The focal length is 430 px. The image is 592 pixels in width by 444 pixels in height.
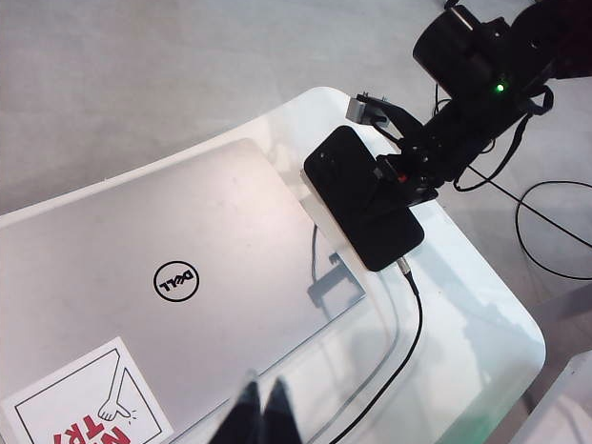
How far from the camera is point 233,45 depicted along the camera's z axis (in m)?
1.60

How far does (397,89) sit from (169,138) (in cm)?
97.1

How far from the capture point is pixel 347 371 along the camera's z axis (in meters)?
0.43

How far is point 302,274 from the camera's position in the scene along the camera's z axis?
450mm

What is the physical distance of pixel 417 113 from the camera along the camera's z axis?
5.737ft

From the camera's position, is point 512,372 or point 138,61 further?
point 138,61

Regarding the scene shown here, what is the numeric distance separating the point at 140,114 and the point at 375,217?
1.06m

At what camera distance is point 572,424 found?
405 millimetres

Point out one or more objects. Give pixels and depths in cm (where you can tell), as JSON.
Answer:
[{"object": "thin black charging cable", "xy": [410, 352]}, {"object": "glossy white bench", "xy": [470, 347], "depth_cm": 49.5}, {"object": "brushed silver laptop", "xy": [185, 280], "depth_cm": 40.8}, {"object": "phone", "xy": [360, 196], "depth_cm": 49.4}]

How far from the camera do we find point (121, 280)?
389 mm

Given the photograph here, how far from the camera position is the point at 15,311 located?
0.35 m

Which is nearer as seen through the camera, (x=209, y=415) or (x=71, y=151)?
(x=209, y=415)

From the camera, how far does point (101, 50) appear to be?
1.40m

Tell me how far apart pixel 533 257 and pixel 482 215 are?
0.23m

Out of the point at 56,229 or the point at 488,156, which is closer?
the point at 56,229

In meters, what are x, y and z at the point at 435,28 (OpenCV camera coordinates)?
(0.127, -0.177, 0.395)

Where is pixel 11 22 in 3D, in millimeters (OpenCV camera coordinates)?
(-869, -612, 1343)

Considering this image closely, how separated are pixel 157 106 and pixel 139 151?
0.19 metres
